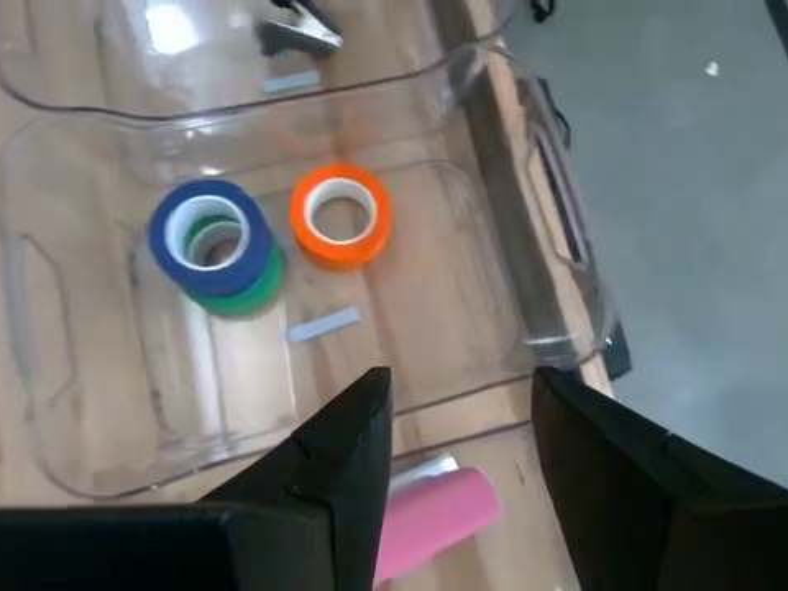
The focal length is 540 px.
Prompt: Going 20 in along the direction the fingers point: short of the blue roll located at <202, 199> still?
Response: no

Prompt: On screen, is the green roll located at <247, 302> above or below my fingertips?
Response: The green roll located at <247, 302> appears above the fingertips in the image.

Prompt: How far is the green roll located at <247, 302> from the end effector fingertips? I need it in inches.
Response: The straight-line distance between the gripper tips and the green roll located at <247, 302> is 9.4 in.

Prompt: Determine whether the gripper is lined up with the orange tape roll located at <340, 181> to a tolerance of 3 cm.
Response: no

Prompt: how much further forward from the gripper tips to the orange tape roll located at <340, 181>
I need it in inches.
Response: Along the tool axis, the orange tape roll located at <340, 181> sits beyond the tool tip by 9.3 in.

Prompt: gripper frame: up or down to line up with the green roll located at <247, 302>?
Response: In the gripper frame, pointing straight at the green roll located at <247, 302> requires the gripper to move down.

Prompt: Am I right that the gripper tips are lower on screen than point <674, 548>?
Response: No.

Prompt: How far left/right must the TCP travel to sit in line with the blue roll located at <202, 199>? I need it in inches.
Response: In the left-right direction, the blue roll located at <202, 199> is displaced from the claw by 5.0 in to the left.

